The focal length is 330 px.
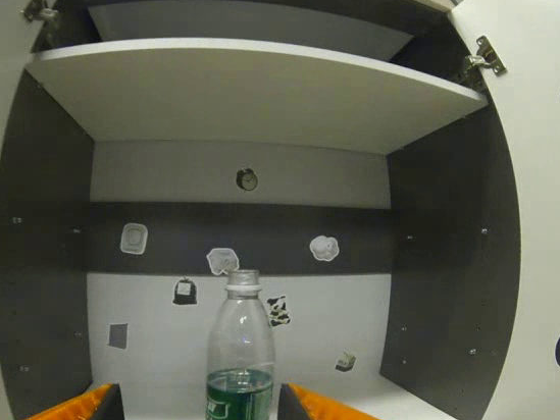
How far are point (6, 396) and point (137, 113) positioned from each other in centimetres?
37.5

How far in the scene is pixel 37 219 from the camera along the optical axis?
253mm

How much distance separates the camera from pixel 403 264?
0.497 m

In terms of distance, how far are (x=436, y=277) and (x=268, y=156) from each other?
32.2 cm

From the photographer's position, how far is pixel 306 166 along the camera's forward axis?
0.523 meters

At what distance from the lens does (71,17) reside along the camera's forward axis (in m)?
0.257

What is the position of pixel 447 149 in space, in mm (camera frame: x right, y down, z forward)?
(236, -99, 405)

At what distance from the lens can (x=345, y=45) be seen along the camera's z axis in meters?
0.467

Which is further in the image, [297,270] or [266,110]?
[297,270]

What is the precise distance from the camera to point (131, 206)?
0.431m

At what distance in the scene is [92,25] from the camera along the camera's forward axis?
1.090ft

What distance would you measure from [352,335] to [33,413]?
0.466m

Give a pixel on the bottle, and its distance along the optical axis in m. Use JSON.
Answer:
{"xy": [241, 373], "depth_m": 0.235}

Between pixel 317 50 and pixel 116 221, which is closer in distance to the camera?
pixel 317 50

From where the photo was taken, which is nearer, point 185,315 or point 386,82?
point 386,82

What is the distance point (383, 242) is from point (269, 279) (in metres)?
0.208

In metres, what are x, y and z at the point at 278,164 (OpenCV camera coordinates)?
(0.000, -0.081, 0.510)

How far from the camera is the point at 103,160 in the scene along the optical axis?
434mm
